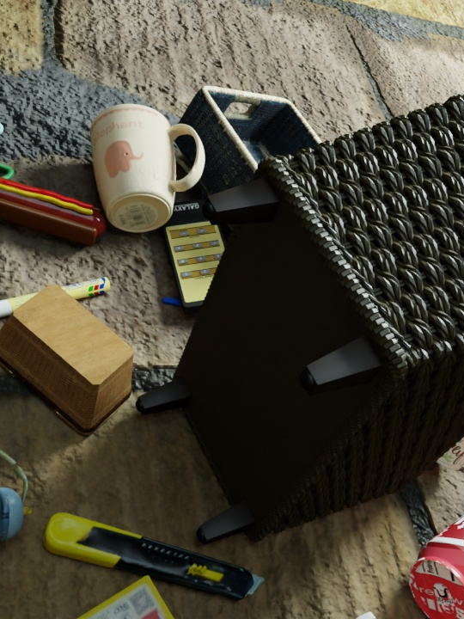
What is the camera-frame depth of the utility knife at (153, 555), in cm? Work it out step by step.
Edge pixels: (45, 529), (259, 586)
Real size across the view ≈ 16.4 cm
Size in pixels = √((259 − 45)² + (586 − 529)²) = 221 px
Focal length ≈ 790 px
Distance = focal length × real size / size in pixels = 790 × 16.4 / 221 = 58.6 cm
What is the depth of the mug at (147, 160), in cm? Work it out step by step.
Edge pixels: (139, 104), (139, 233)
Real size across the view ≈ 12.5 cm
Size in pixels = 233 − 104 = 129 px
Distance = focal length × real size / size in pixels = 790 × 12.5 / 129 = 76.6 cm
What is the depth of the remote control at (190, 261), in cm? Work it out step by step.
Edge pixels: (194, 201), (194, 307)
Real size across the view ≈ 10.4 cm
Size in pixels = 307 − 201 = 106 px
Distance = focal length × real size / size in pixels = 790 × 10.4 / 106 = 77.5 cm
